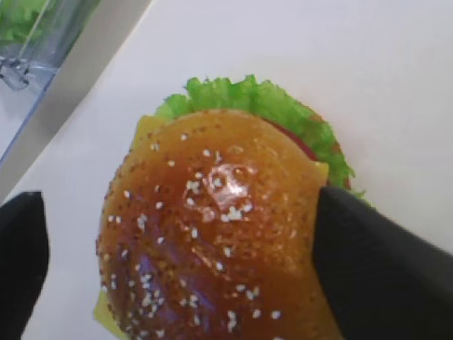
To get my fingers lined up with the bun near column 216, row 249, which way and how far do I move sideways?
Right 0.4 inches.

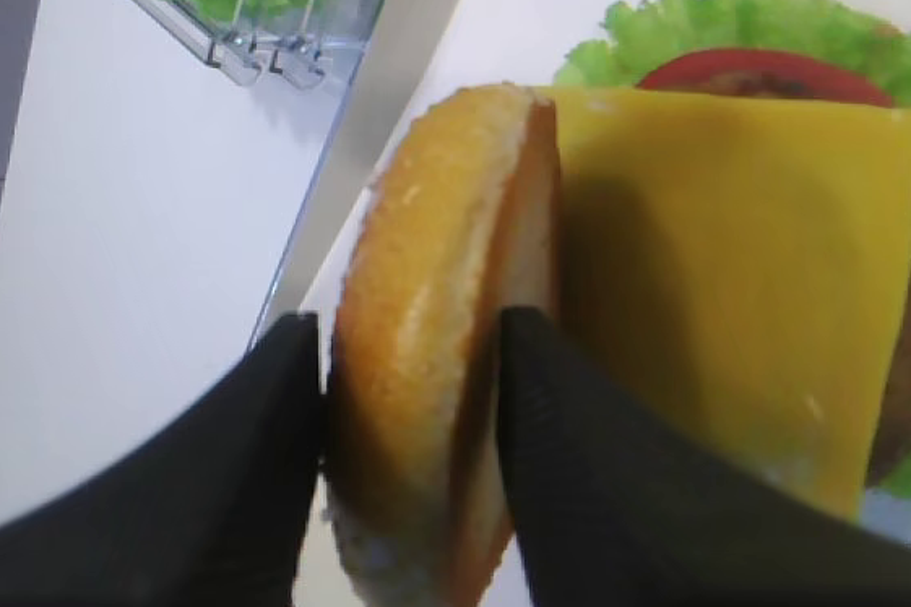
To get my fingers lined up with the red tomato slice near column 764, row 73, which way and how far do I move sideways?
Right 2.8 inches.

